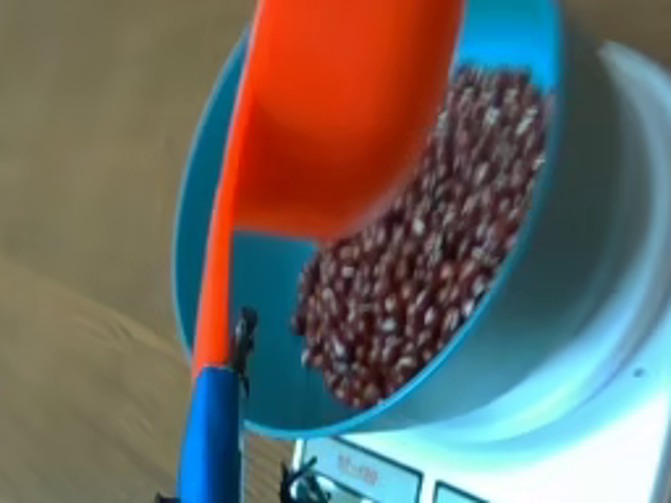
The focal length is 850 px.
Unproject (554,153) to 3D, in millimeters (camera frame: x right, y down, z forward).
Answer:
(48, -22, 199)

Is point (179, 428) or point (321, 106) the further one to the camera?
point (179, 428)

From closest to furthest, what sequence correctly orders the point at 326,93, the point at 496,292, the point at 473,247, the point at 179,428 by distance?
the point at 326,93 < the point at 496,292 < the point at 473,247 < the point at 179,428

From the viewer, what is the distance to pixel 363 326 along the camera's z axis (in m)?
0.287

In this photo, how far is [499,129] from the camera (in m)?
0.295

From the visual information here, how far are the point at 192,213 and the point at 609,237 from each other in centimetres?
15.4

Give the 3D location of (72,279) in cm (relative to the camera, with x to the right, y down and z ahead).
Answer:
(-20.1, 2.1, 62.8)

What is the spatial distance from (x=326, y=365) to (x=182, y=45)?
1.201ft

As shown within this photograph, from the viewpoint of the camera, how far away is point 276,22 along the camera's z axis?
0.414 ft

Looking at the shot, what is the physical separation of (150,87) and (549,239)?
46.5cm

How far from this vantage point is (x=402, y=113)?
5.17 inches

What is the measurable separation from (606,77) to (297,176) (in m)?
0.130

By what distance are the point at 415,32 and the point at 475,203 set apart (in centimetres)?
15.8

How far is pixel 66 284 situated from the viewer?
634 mm

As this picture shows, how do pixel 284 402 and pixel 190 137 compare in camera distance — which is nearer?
pixel 284 402

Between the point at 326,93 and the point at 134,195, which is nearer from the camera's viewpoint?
the point at 326,93

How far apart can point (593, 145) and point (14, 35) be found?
85.1 cm

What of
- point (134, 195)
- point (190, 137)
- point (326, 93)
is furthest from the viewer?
point (134, 195)

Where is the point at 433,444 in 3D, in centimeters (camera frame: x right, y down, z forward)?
(3.3, 6.8, 30.5)

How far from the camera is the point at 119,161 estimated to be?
2.035 ft

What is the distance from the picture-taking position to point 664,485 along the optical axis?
0.825ft

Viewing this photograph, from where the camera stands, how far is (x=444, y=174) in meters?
0.300

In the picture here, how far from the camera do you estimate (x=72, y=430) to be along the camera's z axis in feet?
1.842
